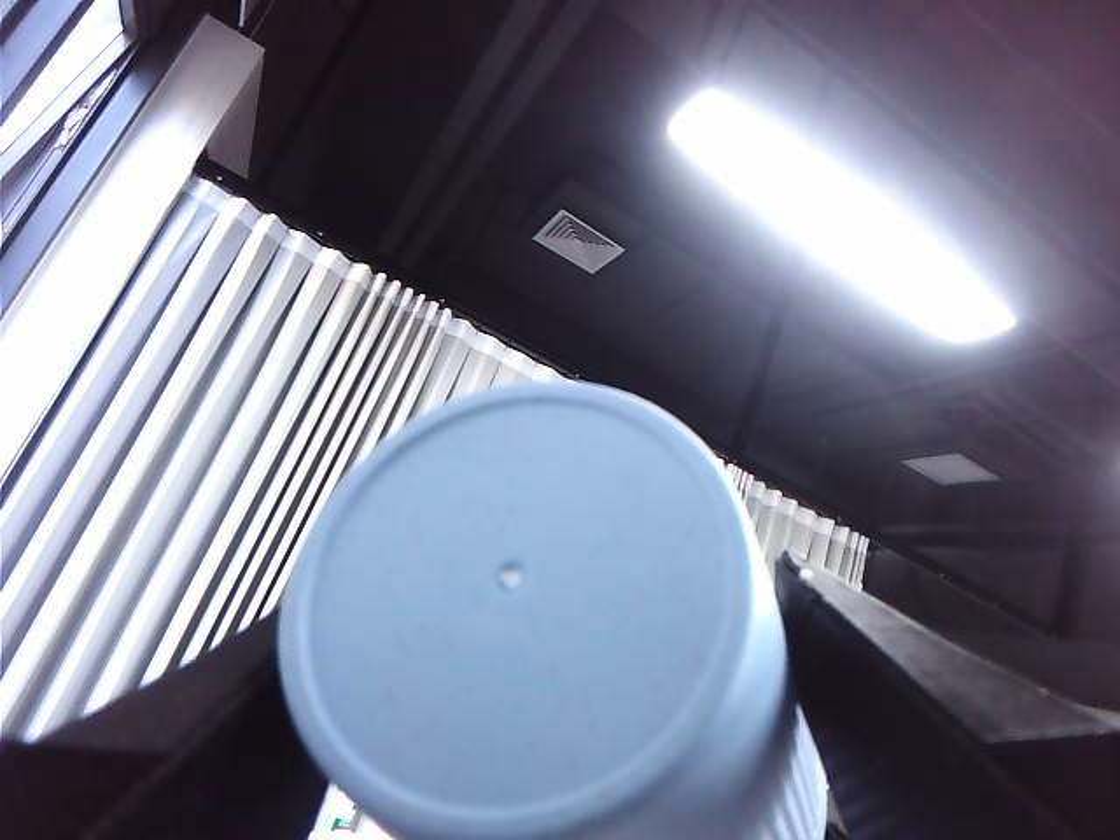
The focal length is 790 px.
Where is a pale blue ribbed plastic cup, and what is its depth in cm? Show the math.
Pixel: (527, 602)
Endpoints: (280, 610), (779, 610)
Size in the image = 779 - 280 = 499 px
Physical size ≈ 5.8 cm
Distance from the camera = focal length × physical size / size in the image = 790 × 5.8 / 499 = 9.2 cm
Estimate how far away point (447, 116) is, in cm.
281.8
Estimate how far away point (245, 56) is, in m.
2.740
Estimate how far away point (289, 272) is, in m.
2.839
